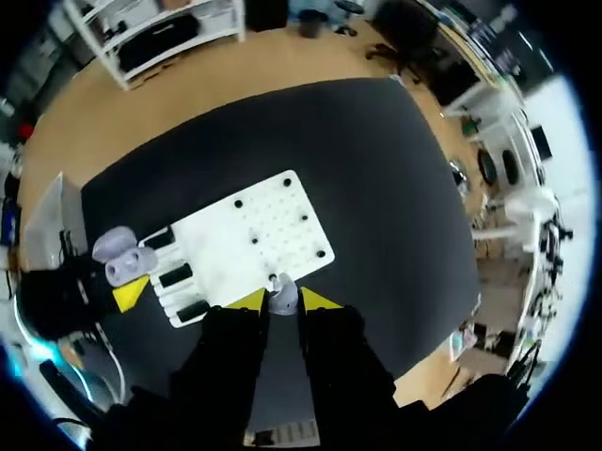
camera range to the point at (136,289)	12.6 centimetres
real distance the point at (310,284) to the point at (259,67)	155.7 centimetres
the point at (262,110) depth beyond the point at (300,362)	4.5 centimetres
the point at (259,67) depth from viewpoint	117.8 centimetres
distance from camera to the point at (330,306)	9.0 centimetres
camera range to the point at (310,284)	30.0 centimetres
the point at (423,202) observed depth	34.0 centimetres
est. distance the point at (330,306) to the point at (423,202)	36.4 centimetres
